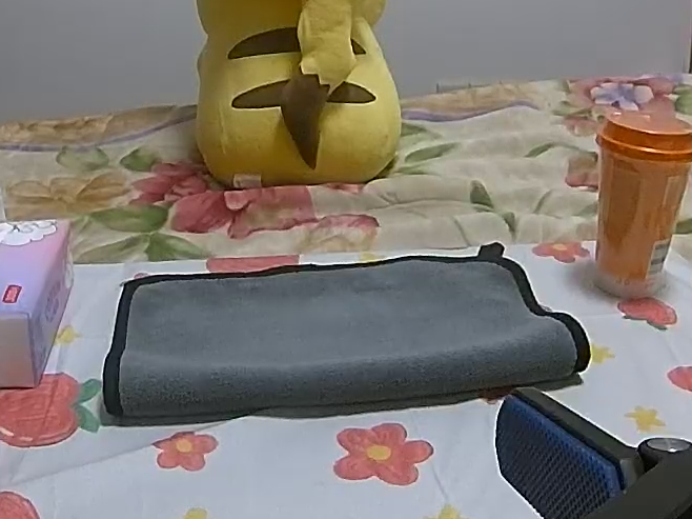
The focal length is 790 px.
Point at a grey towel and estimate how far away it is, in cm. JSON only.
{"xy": [339, 335], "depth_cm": 51.9}
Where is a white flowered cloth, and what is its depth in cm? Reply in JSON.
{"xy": [297, 498], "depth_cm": 38.6}
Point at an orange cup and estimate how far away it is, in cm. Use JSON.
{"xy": [644, 208], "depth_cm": 54.4}
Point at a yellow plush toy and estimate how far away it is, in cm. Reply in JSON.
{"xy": [297, 35], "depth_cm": 84.2}
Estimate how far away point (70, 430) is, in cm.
44.4
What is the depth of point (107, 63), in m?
1.847
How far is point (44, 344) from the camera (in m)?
0.503
